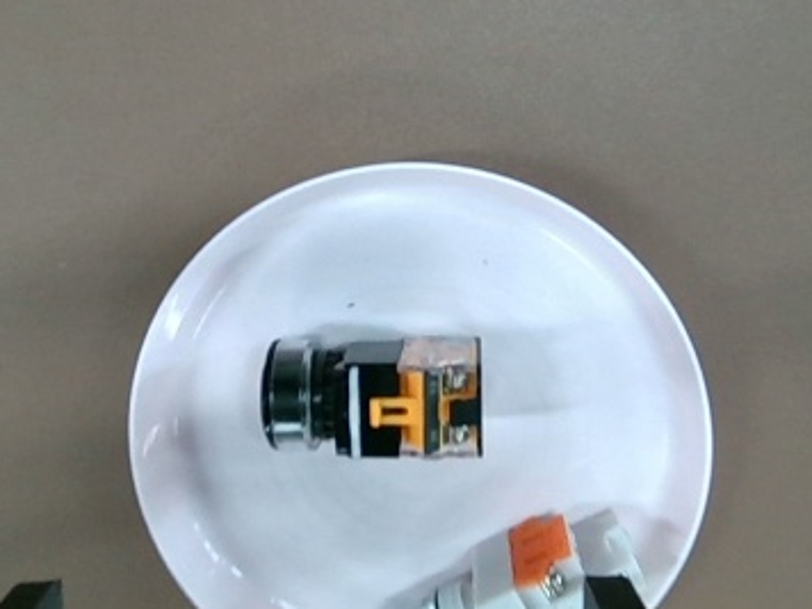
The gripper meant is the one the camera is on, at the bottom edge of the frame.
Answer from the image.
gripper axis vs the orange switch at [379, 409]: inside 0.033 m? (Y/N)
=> Y
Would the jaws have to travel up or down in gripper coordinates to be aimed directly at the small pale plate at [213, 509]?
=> Down
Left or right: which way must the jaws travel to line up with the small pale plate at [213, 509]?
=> Left
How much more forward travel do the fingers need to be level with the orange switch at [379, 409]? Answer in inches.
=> Approximately 3.8 in
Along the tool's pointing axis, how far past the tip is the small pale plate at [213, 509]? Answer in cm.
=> Approximately 13.5 cm
